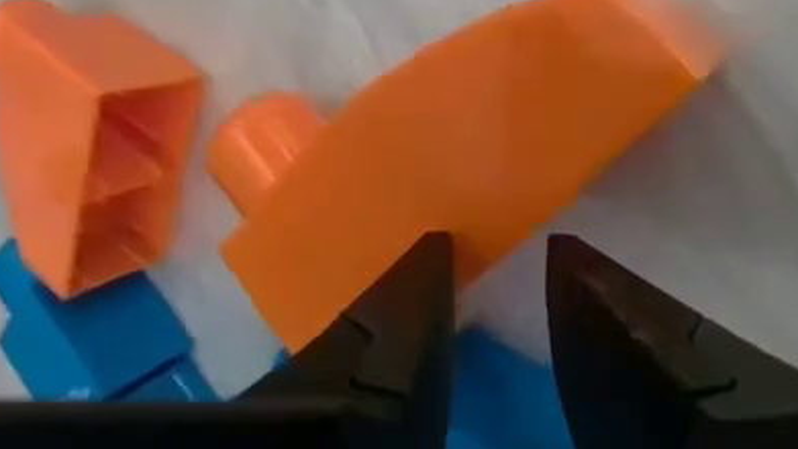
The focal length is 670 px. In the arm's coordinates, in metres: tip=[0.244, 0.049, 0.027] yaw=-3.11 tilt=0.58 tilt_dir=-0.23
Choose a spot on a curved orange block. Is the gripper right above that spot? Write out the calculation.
Curved orange block: at (468, 170)
Where the gripper would land: (511, 261)
Error right in the picture ≈ -0.003 m
Error up in the picture ≈ 0.017 m
Picture right, in the arm's axes = (cos(yaw), sin(yaw)) = (cos(-3.11), sin(-3.11)) = (-1.000, -0.032)
Picture up, in the arm's axes = (-sin(yaw), cos(yaw)) = (0.032, -1.000)
Move = error right × picture right + error up × picture up = -0.003 × (-1.000, -0.032) + 0.017 × (0.032, -1.000) = (0.004, -0.017) m
New position = tip + move = (0.244, 0.049) + (0.004, -0.017) = (0.248, 0.032) m
Length of the move = √(0.004² + (-0.017)²) = 0.017 m
Lined up (within 0.02 m)? 0.017 < 0.02, so yes
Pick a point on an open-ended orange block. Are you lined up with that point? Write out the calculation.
Open-ended orange block: at (90, 170)
Where the gripper would land: (511, 261)
Error right in the picture ≈ -0.117 m
Error up in the picture ≈ 0.000 m
Picture right, in the arm's axes = (cos(yaw), sin(yaw)) = (cos(-3.11), sin(-3.11)) = (-1.000, -0.032)
Picture up, in the arm's axes = (-sin(yaw), cos(yaw)) = (0.032, -1.000)
Move = error right × picture right + error up × picture up = -0.117 × (-1.000, -0.032) + 0.000 × (0.032, -1.000) = (0.117, 0.004) m
New position = tip + move = (0.244, 0.049) + (0.117, 0.004) = (0.361, 0.053) m
Length of the move = √(0.117² + 0.004²) = 0.117 m
Lined up (within 0.02 m)? 0.117 ≥ 0.02, so no
